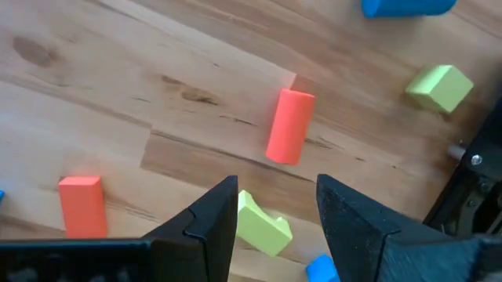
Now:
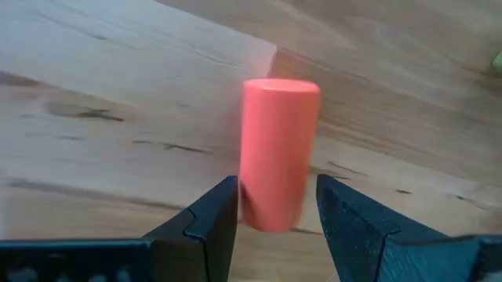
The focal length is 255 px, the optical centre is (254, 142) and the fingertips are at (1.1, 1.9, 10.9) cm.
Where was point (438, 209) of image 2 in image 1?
[381, 173]
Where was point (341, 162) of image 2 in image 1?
[325, 138]
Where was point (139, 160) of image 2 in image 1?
[220, 126]
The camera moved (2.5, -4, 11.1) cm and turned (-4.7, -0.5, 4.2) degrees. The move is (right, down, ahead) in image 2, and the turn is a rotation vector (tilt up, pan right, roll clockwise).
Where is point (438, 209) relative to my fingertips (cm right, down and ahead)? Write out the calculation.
In image 1: (381, 173)
Lens distortion: small
Without the rotation = (381, 173) rotated by (4.7, 0.5, -4.2) degrees = (384, 143)
Parallax in y = 143 - 209 = -66 px
Pixels from centre = 143 - 142 = 1 px
Depth = (focal length * move down - pixels from centre * move ahead) / parallax = (255 * (-4) - 1 * 11.1) / (-66) = (-1020 - 11.1) / (-66) = -1031.1 / (-66) = 15.6 cm
Right of the camera ~ 11.4 cm
Down from the camera ~ 4.2 cm
Offset = (right, down, depth) - fingertips = (11.4, 4.2, 15.6) - (1.1, 1.9, 10.9) = (10.3, 2.3, 4.7) cm
Between the fingers? no
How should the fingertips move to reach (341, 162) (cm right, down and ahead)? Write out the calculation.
In image 1: (325, 138)
Lens distortion: small
Without the rotation = (325, 138) rotated by (4.7, 0.5, -4.2) degrees = (327, 112)
Parallax in y = 112 - 162 = -50 px
Pixels from centre = 112 - 142 = -30 px
Depth = (focal length * move down - pixels from centre * move ahead) / parallax = (255 * (-4) - (-30) * 11.1) / (-50) = (-1020 - (-333)) / (-50) = -687 / (-50) = 13.7 cm
Right of the camera = (x - centre x) * depth / focal length = (341 - 254) * 13.7 / 255 = 4.7 cm
Down from the camera = (y - centre y) * depth / focal length = (162 - 142) * 13.7 / 255 = 1.1 cm
Offset = (right, down, depth) - fingertips = (4.7, 1.1, 13.7) - (1.1, 1.9, 10.9) = (3.6, -0.8, 2.8) cm
Between the fingers? no
